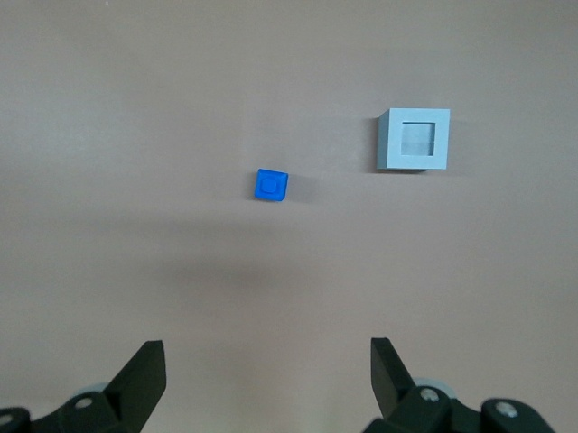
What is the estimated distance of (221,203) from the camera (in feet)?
2.06

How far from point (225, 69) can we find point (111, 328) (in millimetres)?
527

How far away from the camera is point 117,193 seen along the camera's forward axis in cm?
63.1

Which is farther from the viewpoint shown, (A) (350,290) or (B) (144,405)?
(A) (350,290)

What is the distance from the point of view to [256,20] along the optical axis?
589 millimetres

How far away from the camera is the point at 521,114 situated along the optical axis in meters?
0.59

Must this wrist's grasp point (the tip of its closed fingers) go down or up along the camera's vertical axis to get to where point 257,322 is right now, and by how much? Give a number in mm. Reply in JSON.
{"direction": "down", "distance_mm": 144}

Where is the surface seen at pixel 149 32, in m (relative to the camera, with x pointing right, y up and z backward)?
(-0.249, 0.321, -0.597)

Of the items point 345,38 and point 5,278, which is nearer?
point 345,38

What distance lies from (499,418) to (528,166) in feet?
2.12

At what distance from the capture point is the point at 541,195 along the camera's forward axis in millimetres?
607

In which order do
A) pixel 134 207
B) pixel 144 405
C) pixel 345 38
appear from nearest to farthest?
pixel 144 405, pixel 345 38, pixel 134 207

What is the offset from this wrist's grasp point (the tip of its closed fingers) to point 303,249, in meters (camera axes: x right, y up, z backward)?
(0.029, -0.005, -0.477)

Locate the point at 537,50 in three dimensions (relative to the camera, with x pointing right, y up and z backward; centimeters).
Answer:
(41.2, 28.1, -58.1)

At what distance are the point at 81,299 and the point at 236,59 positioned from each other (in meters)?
0.53

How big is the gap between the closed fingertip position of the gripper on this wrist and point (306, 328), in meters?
0.52

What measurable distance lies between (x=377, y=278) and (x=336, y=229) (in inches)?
4.64

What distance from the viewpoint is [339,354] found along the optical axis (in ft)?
2.14

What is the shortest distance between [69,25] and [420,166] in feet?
2.11

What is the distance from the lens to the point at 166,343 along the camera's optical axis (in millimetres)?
660

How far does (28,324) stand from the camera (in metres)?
0.67

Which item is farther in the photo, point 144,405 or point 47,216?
point 47,216

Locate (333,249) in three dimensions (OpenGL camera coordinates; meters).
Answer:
(0.073, -0.058, -0.630)

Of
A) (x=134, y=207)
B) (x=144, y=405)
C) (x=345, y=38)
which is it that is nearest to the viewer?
(x=144, y=405)

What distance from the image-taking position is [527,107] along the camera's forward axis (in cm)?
59.2

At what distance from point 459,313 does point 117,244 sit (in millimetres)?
643

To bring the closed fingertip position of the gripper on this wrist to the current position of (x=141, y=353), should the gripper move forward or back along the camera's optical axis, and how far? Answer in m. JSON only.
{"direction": "back", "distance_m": 0.026}
